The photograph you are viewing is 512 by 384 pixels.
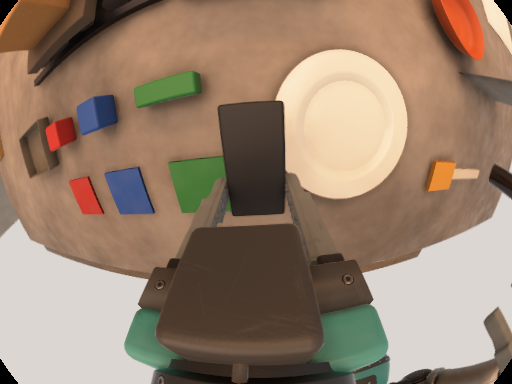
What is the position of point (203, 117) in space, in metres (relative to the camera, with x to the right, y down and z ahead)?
(-0.071, -0.100, 0.228)

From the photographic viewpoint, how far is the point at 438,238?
35.1cm

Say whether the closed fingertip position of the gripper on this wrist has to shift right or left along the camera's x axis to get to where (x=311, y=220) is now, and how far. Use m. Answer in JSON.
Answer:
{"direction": "right", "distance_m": 0.031}

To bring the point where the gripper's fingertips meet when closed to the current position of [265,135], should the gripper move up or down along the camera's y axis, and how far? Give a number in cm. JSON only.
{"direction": "up", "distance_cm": 3.5}

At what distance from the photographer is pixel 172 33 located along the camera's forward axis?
0.544ft

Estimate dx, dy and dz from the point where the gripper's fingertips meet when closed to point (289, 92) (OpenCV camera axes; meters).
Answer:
(0.040, -0.114, 0.031)

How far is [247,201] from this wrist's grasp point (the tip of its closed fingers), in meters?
0.019

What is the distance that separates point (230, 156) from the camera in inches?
5.59

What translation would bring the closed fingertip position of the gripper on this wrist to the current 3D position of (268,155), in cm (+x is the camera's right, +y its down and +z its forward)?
(0.9, -2.1, -2.7)

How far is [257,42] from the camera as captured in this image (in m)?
0.179

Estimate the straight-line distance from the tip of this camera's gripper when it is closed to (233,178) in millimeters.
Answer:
26

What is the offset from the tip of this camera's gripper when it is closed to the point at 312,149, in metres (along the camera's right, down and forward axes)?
(0.078, -0.051, 0.074)

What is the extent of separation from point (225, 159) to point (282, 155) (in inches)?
1.78

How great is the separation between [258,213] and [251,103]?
95 millimetres

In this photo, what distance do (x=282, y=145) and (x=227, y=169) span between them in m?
0.048

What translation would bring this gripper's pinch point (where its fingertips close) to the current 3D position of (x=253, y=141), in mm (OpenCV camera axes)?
(-2, -31, -32)

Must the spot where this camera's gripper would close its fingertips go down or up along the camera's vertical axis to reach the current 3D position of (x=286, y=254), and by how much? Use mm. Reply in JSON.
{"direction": "down", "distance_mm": 22}

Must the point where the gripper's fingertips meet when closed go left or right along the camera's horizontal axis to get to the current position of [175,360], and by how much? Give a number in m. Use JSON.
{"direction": "left", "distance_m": 0.021}

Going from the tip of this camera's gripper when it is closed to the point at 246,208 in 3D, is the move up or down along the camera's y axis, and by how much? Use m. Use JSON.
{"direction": "down", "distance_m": 0.023}

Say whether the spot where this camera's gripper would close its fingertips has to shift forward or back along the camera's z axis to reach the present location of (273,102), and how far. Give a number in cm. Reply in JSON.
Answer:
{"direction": "back", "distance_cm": 4.6}
